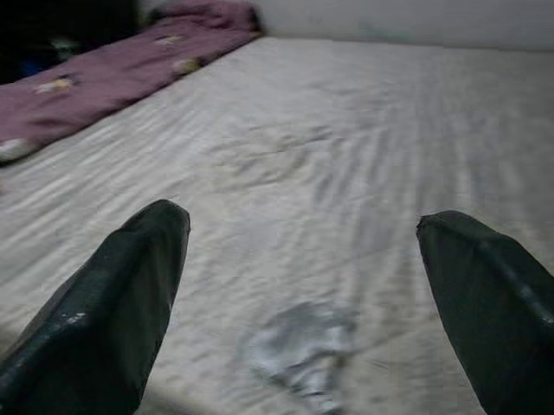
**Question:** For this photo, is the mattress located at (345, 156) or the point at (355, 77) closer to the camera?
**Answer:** the mattress located at (345, 156)

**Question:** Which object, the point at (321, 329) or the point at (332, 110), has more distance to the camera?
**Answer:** the point at (332, 110)

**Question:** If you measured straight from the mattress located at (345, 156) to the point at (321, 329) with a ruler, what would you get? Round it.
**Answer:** 35 cm

